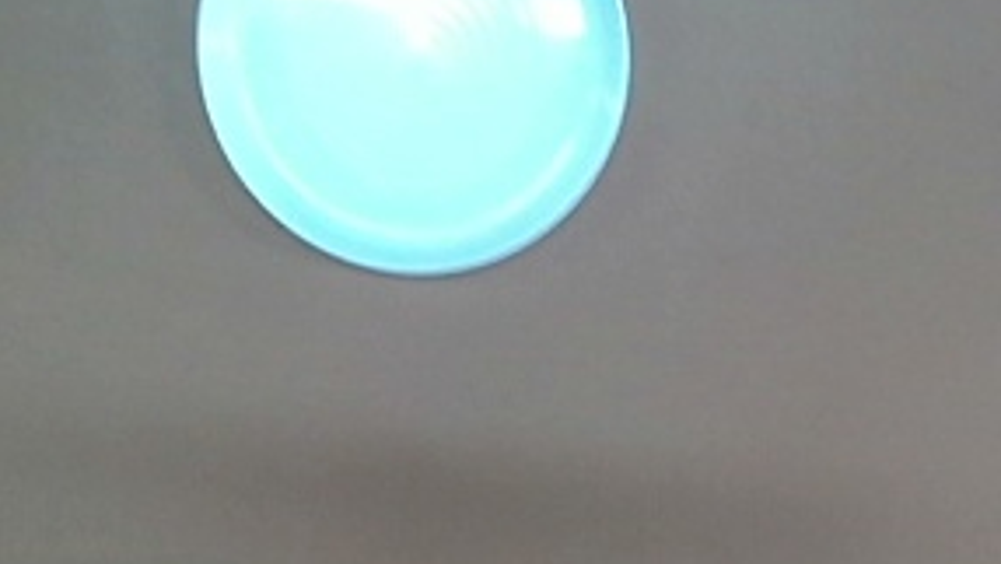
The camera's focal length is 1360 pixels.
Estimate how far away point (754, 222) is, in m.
0.629
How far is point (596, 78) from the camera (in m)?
0.600
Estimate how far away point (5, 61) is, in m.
0.586
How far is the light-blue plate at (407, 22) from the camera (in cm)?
58.7
